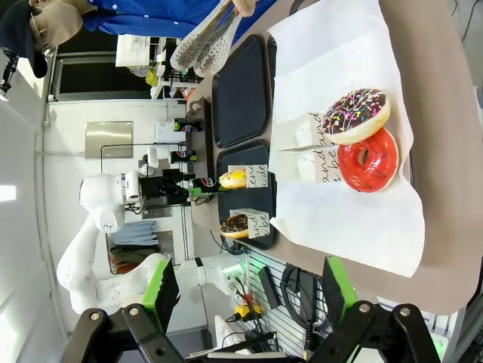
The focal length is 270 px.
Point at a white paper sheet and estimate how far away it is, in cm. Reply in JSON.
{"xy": [339, 41], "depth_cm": 37.3}
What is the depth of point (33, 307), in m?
2.92
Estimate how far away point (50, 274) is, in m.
3.69
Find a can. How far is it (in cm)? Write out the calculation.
Location: (185, 155)
Endpoints: (169, 157), (196, 155)
Size in the image = sqrt((196 - 169)^2 + (157 - 155)^2) = 27 px
True size: about 11.3 cm
Depth = focal length * true size / size in the image = 270 * 11.3 / 27 = 113.0 cm
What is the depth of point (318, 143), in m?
0.40
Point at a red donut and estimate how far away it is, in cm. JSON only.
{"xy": [367, 162], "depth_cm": 32.1}
